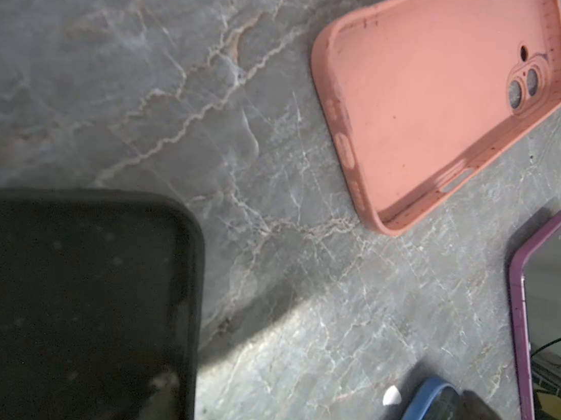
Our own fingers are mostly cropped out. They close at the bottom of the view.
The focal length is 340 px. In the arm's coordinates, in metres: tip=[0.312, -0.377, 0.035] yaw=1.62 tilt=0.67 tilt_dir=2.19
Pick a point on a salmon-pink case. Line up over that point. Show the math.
Salmon-pink case: at (441, 67)
Going straight down, the gripper lands at: (264, 361)
Offset right in the image ≈ 0.079 m
Offset up in the image ≈ 0.099 m
Image right, in the arm's axes = (cos(yaw), sin(yaw)) = (cos(1.62), sin(1.62)) = (-0.049, 0.999)
Image up, in the arm's axes = (-sin(yaw), cos(yaw)) = (-0.999, -0.049)
Move = offset right * image right + offset up * image up = 0.079 * (-0.049, 0.999) + 0.099 * (-0.999, -0.049) = (-0.103, 0.074) m
Target = tip + move = (0.312, -0.377) + (-0.103, 0.074) = (0.209, -0.303) m
Distance to move = sqrt((-0.103)^2 + 0.074^2) = 0.127 m
Lined up to begin with (within 0.02 m)? 0.127 >= 0.02, so no
